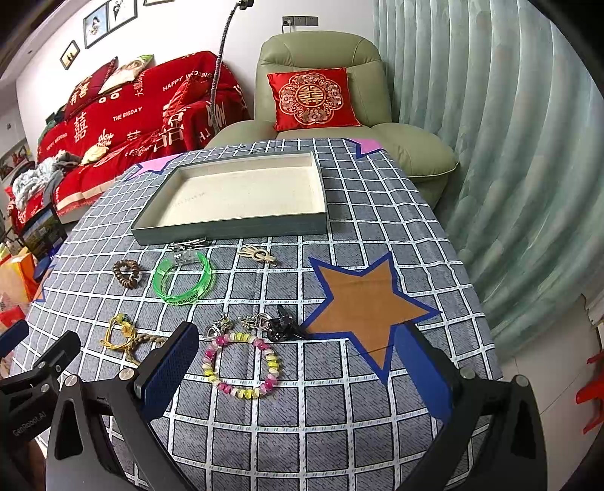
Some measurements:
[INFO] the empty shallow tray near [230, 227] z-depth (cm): 29
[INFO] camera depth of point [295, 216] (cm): 28
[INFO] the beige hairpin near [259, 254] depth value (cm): 28
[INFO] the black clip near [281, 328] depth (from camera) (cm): 21
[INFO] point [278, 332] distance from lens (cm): 21
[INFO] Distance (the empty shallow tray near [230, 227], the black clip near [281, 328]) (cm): 15
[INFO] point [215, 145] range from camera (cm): 74
